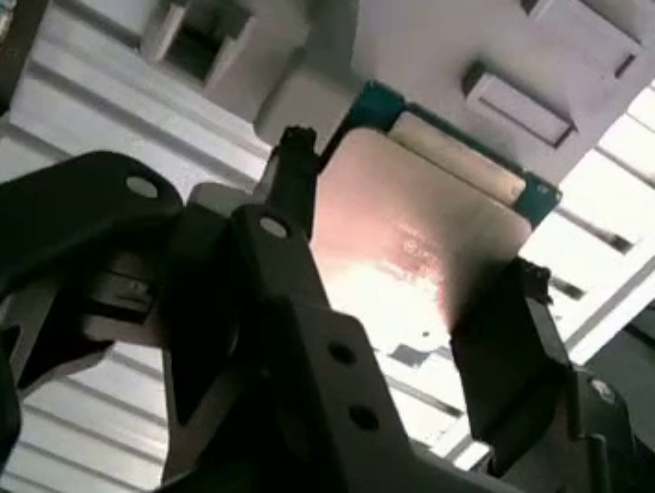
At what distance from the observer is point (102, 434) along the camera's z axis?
0.52 m

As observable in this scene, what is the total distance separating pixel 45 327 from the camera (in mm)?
100

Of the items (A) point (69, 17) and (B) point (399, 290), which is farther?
(A) point (69, 17)

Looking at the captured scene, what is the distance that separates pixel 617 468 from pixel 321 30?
0.701 feet

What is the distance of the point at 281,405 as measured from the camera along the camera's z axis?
8.0 cm

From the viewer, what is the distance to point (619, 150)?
38.2 centimetres

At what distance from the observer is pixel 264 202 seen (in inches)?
4.83

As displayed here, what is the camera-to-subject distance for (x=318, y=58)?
222mm

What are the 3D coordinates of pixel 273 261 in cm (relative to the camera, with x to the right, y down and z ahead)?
(-0.7, 0.2, 10.0)

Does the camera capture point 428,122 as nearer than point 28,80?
Yes

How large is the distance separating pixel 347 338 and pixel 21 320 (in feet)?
0.13

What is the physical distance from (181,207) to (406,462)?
0.172ft

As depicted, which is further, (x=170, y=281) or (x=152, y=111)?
(x=152, y=111)

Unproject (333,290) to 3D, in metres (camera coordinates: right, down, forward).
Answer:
(0.001, 0.009, 0.149)

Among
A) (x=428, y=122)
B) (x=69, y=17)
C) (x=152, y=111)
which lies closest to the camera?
(x=428, y=122)

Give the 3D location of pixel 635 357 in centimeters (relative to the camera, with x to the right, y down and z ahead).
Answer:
(66.0, 23.7, 153.9)

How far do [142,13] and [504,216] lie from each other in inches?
10.56

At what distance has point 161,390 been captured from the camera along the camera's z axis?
49.6 cm

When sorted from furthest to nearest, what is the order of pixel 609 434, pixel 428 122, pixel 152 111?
pixel 152 111
pixel 428 122
pixel 609 434

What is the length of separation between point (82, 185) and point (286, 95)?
127 mm

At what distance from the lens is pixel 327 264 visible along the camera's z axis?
14.6cm

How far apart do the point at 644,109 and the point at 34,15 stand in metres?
0.30

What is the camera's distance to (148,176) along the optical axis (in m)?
0.11
